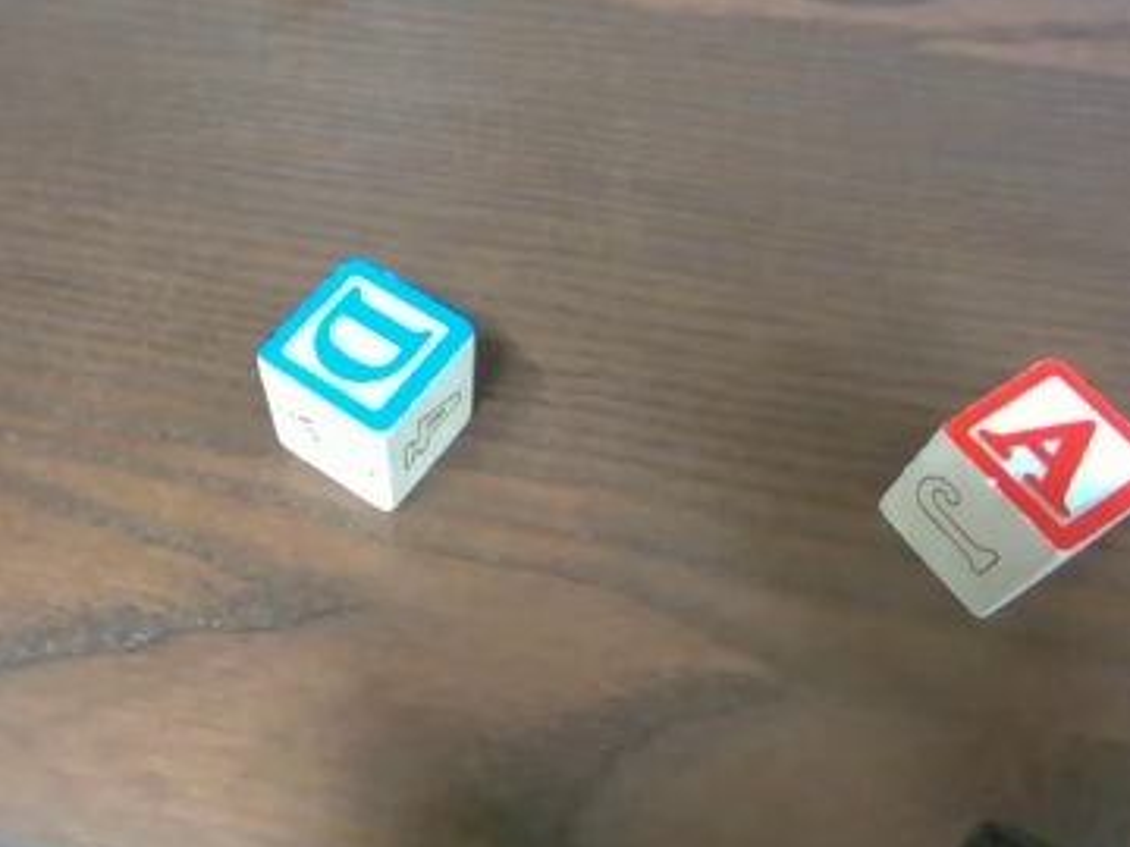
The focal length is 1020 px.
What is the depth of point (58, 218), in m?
0.234
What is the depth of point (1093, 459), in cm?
17.3
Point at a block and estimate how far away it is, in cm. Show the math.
Pixel: (1037, 465)
Edge pixels: (967, 408), (1076, 554)
Size in the image = sqrt((1076 - 967)^2 + (554 - 408)^2) = 182 px
Physical size ≈ 3.0 cm
Depth = focal length * physical size / size in the image = 1020 * 3.0 / 182 = 16.8 cm
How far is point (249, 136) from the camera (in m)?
0.244
